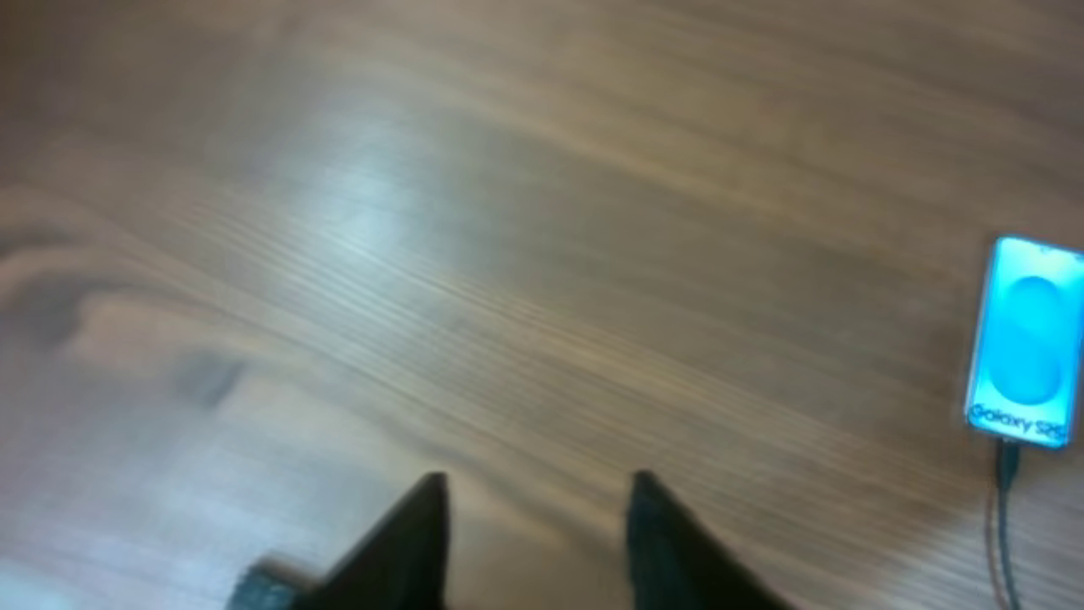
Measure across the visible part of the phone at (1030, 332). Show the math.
Actual size: about 14.9 cm
Edges: (1014, 440), (1045, 244)
Size in pixels = sqrt((1045 - 1014)^2 + (440 - 244)^2) = 198 px
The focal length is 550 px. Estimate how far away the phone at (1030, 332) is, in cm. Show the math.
Depth = focal length * actual size / size in pixels = 550 * 14.9 / 198 = 41.4 cm
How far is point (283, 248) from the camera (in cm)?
40.8
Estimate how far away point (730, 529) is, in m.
0.379
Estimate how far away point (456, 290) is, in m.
0.404
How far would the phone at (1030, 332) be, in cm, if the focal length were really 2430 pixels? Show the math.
Depth = focal length * actual size / size in pixels = 2430 * 14.9 / 198 = 182.9 cm
